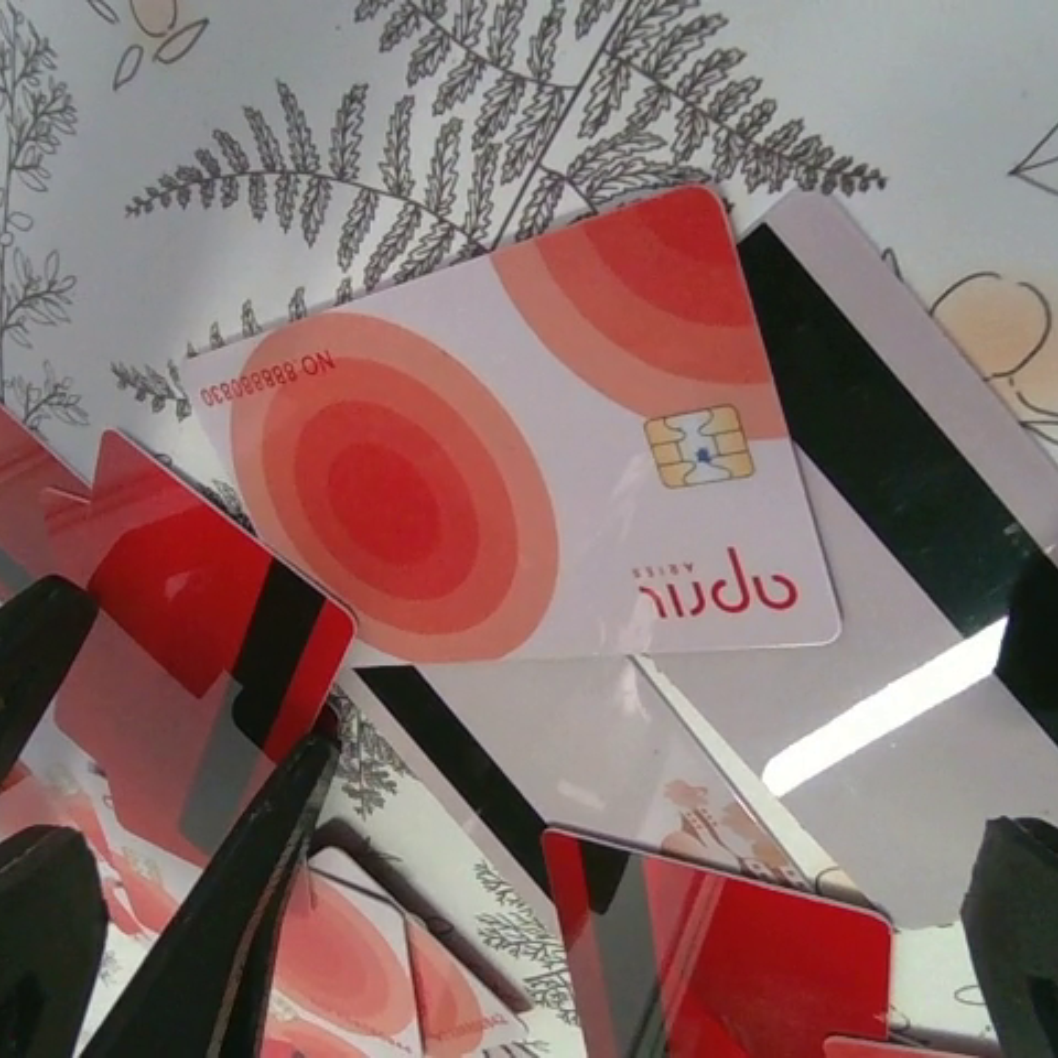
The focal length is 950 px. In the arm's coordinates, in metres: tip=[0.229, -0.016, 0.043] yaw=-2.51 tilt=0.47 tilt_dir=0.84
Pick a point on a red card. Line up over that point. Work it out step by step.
Red card: at (730, 968)
Where the gripper would land: (673, 662)
Gap right in the image ~ 0.013 m
Gap up in the image ~ -0.057 m
Image right, in the arm's axes = (cos(yaw), sin(yaw)) = (cos(-2.51), sin(-2.51)) = (-0.807, -0.590)
Image up, in the arm's axes = (-sin(yaw), cos(yaw)) = (0.590, -0.807)
Move = gap right * image right + gap up * image up = 0.013 * (-0.807, -0.590) + (-0.057) * (0.590, -0.807) = (-0.044, 0.038) m
Goal = tip + move = (0.229, -0.016) + (-0.044, 0.038) = (0.185, 0.022) m
Distance to move = sqrt((-0.044)**2 + 0.038**2) = 0.058 m
Lined up before moving (within 0.02 m)? 0.058 >= 0.02, so no
